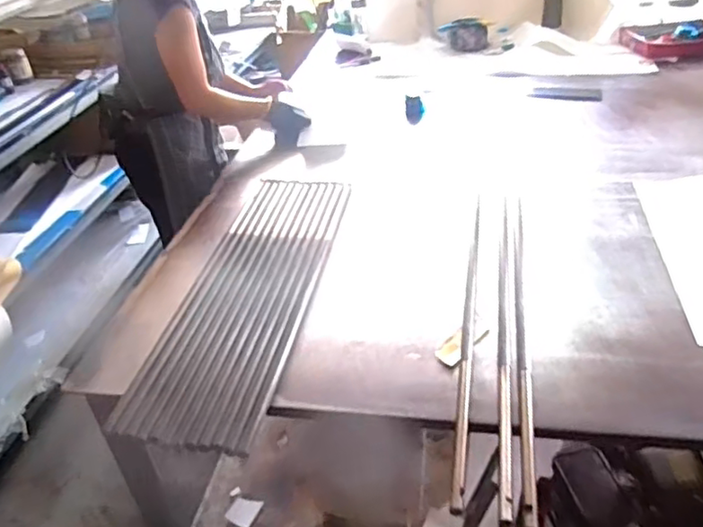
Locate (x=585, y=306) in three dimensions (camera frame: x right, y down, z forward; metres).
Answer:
(0.410, 0.075, 1.075)

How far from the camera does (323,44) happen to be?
267.8cm

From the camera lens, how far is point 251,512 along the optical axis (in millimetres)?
1516

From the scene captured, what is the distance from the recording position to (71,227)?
2.187 meters

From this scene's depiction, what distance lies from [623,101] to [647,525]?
124.8 cm

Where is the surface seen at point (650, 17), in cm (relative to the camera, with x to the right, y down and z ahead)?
(122.8, -101.0, 253.9)

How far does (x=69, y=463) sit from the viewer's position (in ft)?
6.225

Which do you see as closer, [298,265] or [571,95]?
[298,265]

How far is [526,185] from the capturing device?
1454mm

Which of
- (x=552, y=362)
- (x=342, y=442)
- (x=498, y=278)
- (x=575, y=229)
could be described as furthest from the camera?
(x=342, y=442)

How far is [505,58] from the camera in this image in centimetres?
236.9

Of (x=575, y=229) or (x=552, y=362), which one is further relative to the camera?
(x=575, y=229)

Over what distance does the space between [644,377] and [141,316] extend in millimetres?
873

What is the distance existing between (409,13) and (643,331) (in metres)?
2.006

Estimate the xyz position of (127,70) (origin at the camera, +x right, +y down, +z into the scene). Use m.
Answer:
(-0.606, -0.523, 1.688)

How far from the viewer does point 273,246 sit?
1.316 m

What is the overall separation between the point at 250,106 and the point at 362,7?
3.464 ft

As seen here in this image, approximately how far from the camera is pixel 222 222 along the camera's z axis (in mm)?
1416

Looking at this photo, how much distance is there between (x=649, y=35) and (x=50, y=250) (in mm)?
2412

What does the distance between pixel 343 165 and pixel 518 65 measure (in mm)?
969

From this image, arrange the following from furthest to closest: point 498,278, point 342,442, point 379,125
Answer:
point 379,125 → point 342,442 → point 498,278

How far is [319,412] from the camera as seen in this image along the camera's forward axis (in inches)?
36.10

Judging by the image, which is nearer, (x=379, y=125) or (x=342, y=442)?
(x=342, y=442)
